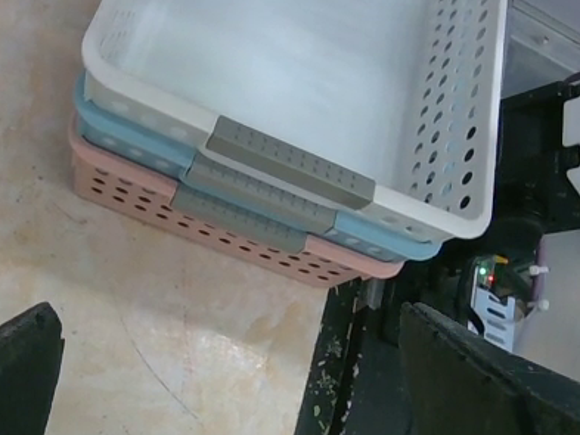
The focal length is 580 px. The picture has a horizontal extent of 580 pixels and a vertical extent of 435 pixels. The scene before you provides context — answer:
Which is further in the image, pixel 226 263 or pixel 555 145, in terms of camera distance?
pixel 226 263

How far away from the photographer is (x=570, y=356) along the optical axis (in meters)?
0.496

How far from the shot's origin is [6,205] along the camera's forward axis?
1.146ft

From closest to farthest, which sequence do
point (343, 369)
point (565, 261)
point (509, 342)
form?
1. point (343, 369)
2. point (509, 342)
3. point (565, 261)

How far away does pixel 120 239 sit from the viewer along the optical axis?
373 mm

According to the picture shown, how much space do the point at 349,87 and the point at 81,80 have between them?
0.638 feet

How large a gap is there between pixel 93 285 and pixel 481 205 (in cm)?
23.1

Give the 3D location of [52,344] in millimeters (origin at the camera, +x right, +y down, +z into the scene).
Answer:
(-59, 31, 136)

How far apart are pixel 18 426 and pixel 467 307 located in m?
0.390

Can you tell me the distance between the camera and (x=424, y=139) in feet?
1.231

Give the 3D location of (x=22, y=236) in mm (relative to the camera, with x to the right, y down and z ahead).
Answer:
(-168, 12, 346)

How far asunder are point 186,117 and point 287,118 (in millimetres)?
133

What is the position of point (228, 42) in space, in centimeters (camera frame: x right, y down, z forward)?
(-4.0, -11.2, 37.2)

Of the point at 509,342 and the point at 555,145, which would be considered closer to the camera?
the point at 555,145

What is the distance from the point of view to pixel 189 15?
36.8 cm

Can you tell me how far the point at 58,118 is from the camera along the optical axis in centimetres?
38.4

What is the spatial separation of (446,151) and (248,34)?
147mm

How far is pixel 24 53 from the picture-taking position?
39.1 centimetres

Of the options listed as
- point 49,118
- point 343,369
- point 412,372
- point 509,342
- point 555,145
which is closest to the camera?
point 412,372

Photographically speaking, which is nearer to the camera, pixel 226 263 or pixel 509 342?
pixel 226 263

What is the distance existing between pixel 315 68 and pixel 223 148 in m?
0.162

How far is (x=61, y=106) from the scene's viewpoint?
1.274 feet

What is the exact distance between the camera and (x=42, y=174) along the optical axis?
366 millimetres
